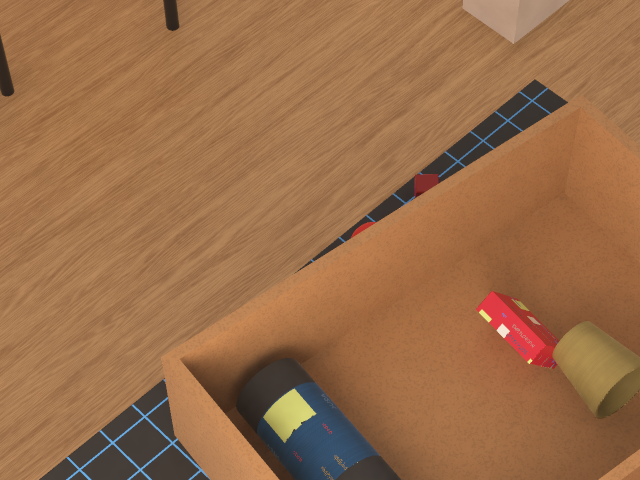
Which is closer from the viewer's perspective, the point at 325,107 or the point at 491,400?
the point at 491,400

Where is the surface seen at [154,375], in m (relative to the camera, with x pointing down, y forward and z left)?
(0.247, 2.905, 0.302)

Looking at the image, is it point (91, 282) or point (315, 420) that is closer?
point (315, 420)

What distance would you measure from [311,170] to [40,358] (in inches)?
26.02

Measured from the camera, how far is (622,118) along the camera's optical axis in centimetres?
325.1

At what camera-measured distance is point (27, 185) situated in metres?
3.164

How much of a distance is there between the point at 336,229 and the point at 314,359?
1230 mm

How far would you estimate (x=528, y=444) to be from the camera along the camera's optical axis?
1.807 metres

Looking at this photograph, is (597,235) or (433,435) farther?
(597,235)

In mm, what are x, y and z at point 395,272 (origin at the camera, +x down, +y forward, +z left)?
(38, 1865, -88)

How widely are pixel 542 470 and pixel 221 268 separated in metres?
1.345

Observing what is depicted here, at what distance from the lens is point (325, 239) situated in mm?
3080

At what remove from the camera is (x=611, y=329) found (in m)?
1.896

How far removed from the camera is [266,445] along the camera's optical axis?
176.8 cm

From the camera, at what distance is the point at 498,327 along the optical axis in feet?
5.994

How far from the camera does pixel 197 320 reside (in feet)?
9.756
